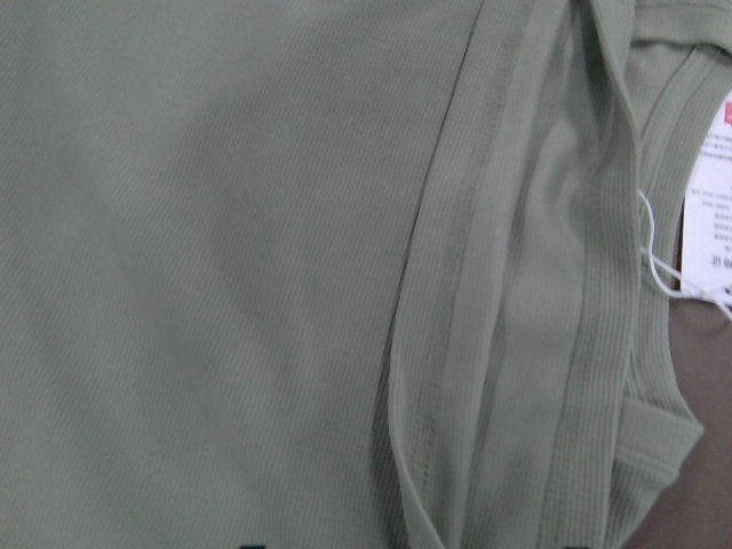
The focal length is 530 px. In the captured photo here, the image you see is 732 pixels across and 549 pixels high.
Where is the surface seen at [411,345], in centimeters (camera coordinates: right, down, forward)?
(1.8, 3.0, 21.3)

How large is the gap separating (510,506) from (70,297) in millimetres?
194

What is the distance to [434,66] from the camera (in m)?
0.24

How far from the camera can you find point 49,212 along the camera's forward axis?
0.751ft

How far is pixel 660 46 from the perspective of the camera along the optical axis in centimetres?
24.3

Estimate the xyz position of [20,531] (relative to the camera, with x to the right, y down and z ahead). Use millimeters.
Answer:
(-131, 98, 199)

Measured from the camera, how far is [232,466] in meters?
0.20

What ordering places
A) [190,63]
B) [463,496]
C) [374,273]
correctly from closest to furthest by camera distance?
[463,496], [374,273], [190,63]

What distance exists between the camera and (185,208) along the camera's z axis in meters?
0.23

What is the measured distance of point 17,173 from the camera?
234 mm

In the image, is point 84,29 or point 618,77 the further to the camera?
point 84,29

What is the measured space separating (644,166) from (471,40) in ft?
0.31

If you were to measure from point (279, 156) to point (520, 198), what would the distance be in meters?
0.11

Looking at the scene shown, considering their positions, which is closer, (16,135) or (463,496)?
(463,496)

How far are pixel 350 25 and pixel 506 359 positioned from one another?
0.546ft

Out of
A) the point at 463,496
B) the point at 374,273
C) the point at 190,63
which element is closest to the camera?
the point at 463,496

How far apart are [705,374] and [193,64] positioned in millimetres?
258

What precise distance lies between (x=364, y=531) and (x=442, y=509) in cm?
3.0

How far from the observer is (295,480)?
0.20 meters

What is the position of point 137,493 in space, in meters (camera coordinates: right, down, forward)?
(-0.088, 0.084, 0.202)

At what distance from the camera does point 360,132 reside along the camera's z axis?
235 mm

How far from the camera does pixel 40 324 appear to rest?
0.22 metres
